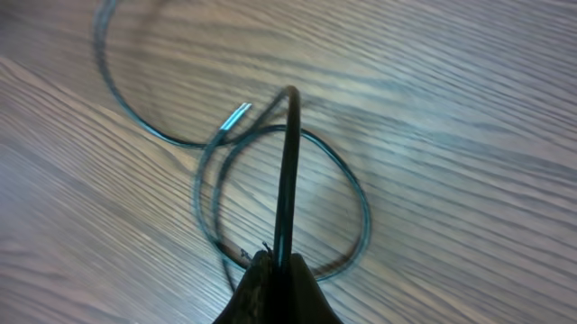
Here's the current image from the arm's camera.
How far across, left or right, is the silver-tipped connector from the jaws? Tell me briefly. 0.041 m left, more or less.
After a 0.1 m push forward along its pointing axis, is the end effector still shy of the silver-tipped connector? Yes
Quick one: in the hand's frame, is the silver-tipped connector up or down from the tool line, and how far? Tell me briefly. Estimate: 0.005 m up.
